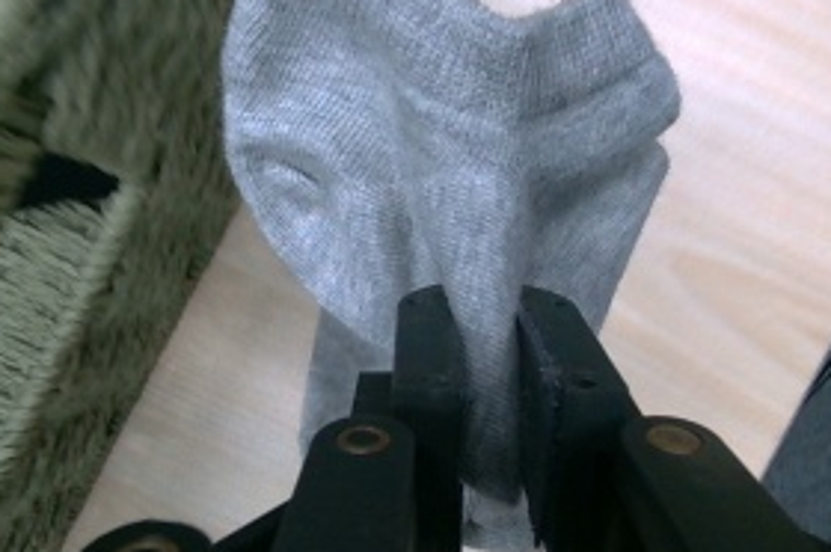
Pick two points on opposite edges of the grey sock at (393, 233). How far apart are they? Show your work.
Actual span ≈ 6.7 cm
Edge pixels: (253, 208), (618, 275)
Apparent span = √((618 − 253)² + (275 − 208)²) = 371 px
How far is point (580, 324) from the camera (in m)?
0.091
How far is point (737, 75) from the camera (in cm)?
20.2
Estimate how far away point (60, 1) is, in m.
0.095
